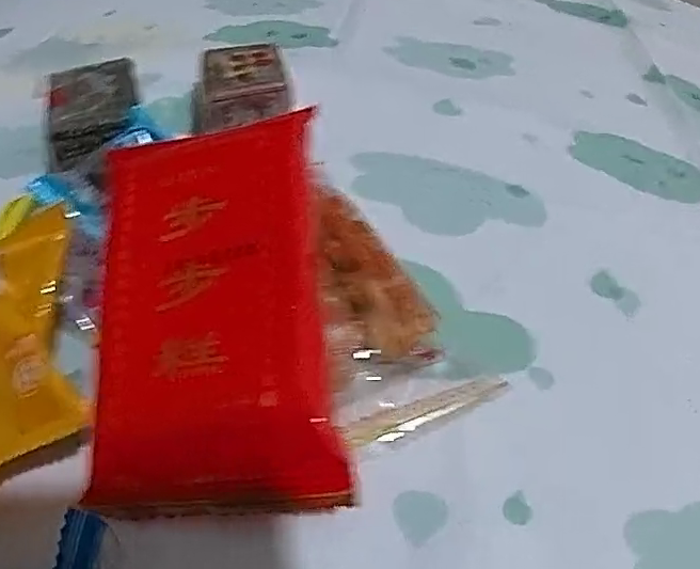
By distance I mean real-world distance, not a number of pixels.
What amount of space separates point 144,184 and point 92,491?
0.082m

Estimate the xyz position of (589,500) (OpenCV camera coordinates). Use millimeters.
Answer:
(60, 47, 145)

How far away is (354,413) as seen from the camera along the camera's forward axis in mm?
149

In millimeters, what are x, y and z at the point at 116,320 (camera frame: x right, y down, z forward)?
(-54, 8, 146)

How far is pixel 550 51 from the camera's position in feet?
1.119

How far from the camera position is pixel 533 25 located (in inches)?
14.65

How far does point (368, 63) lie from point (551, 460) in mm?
214

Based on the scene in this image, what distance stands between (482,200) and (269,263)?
0.106m

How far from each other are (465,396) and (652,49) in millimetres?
333

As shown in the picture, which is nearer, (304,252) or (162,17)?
(304,252)

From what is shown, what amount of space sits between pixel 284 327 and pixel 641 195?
0.174 m

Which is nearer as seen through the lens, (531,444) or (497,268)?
(531,444)

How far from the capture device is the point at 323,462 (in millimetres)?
128

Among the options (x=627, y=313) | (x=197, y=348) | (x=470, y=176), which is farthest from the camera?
(x=470, y=176)

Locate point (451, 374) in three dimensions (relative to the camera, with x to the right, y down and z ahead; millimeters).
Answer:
(26, 22, 166)

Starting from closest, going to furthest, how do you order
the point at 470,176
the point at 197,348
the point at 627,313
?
the point at 197,348, the point at 627,313, the point at 470,176

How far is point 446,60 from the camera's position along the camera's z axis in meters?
0.315

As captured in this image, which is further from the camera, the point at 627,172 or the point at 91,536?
the point at 627,172

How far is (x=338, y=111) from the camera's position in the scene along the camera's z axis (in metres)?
0.267

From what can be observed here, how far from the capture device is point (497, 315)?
18.6 cm

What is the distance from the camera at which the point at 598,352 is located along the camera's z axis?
180 millimetres

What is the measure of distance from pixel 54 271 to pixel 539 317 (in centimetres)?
13.2

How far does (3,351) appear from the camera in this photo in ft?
0.444
